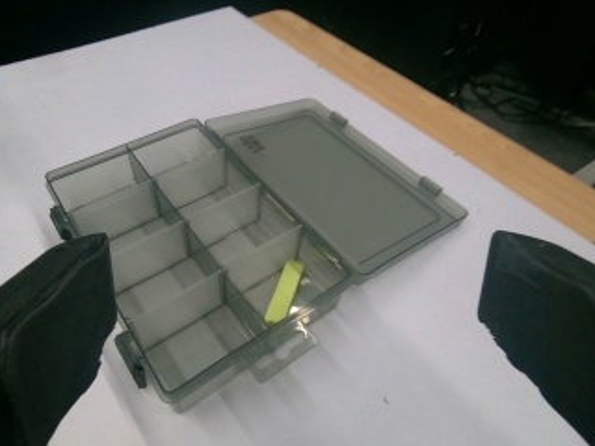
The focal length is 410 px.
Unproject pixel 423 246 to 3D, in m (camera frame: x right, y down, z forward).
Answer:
(0.097, 0.018, 0.327)

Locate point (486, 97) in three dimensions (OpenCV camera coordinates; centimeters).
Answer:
(78.9, -52.9, 177.2)

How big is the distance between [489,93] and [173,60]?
1.661m

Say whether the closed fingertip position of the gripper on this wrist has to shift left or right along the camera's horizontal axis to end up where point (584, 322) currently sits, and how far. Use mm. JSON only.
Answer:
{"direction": "right", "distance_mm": 46}

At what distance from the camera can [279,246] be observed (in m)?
0.274

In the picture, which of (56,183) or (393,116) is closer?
(56,183)

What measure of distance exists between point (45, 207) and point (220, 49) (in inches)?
11.97

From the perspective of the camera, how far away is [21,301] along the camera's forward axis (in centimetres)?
5.6

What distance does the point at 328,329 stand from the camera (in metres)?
0.274

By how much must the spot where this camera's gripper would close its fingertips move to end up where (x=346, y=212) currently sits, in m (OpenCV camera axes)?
(0.041, -0.015, 0.225)

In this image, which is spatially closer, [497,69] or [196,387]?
[196,387]

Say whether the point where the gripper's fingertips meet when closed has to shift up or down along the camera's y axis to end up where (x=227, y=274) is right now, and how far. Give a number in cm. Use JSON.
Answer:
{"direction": "down", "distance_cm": 2.5}

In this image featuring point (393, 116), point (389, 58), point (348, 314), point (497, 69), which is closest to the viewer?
point (348, 314)

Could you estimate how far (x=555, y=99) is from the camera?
1.734 metres

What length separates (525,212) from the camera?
366 mm

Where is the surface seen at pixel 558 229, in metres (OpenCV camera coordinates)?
(0.217, 0.006, 0.356)

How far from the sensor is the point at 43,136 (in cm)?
37.0

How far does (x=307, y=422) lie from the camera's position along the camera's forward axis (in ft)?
0.769

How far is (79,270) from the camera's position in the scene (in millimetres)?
68

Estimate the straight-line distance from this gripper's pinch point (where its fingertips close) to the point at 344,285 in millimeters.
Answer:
148

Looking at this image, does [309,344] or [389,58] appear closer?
[309,344]

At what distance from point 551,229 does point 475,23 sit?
1.519m

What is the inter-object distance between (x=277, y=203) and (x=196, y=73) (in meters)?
0.258

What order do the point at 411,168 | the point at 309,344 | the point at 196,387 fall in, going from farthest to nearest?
the point at 411,168, the point at 309,344, the point at 196,387

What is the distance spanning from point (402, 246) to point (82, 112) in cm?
34.0

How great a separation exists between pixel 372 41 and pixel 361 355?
1706mm

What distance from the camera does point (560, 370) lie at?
72 mm
